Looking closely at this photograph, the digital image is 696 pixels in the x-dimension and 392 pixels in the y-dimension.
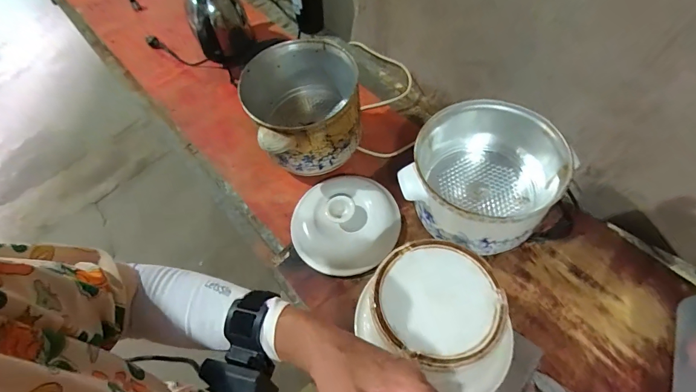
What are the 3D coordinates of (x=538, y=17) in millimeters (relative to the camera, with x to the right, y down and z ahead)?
(382, -359, 719)

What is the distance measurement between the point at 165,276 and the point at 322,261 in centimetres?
33.4

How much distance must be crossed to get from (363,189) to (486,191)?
229 mm

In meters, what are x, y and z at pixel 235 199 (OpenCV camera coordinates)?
(-0.263, 0.009, 0.833)

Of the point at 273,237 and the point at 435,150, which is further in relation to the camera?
the point at 273,237

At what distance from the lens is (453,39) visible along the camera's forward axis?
91.4 centimetres

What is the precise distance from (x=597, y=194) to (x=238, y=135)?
2.692 feet

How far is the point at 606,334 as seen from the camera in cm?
55.2

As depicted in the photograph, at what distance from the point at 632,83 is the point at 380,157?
1.509ft

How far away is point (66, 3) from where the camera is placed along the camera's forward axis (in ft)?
4.110

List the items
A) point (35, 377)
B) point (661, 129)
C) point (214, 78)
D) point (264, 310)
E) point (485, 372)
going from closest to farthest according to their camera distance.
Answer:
point (35, 377), point (264, 310), point (485, 372), point (661, 129), point (214, 78)

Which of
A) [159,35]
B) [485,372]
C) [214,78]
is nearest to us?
[485,372]

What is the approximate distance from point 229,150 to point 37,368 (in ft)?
2.221

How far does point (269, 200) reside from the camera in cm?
80.4

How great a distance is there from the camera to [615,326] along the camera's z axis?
55.6cm

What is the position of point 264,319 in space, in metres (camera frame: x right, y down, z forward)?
(-0.072, 0.107, 0.312)

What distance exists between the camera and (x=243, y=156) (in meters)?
0.849

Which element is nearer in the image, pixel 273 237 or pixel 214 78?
pixel 273 237

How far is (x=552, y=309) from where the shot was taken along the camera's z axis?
1.913 feet

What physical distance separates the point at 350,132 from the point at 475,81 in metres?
0.400

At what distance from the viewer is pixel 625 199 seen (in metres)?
0.682

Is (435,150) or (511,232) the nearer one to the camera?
(511,232)

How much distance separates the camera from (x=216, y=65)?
1.084 m
